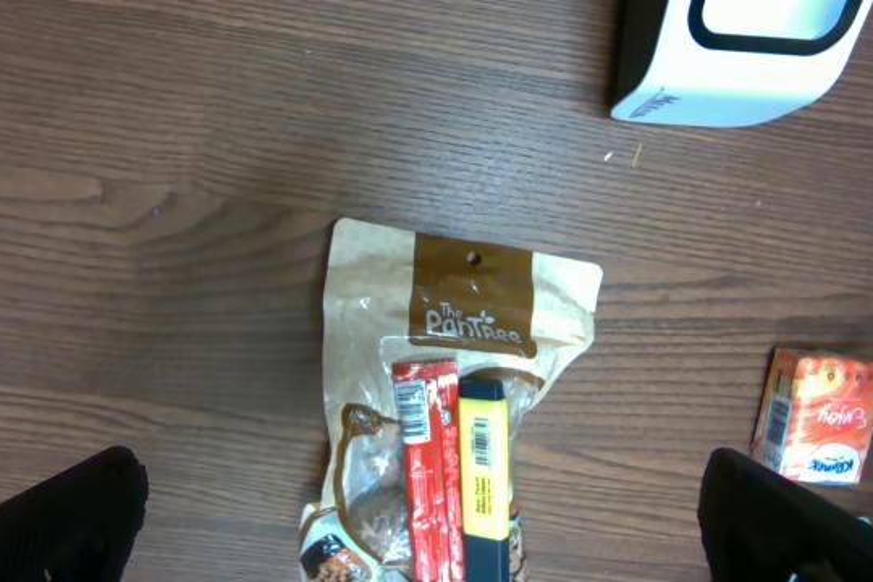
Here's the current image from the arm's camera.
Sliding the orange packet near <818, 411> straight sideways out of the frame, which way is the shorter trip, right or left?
right

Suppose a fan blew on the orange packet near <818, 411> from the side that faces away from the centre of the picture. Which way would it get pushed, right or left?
left

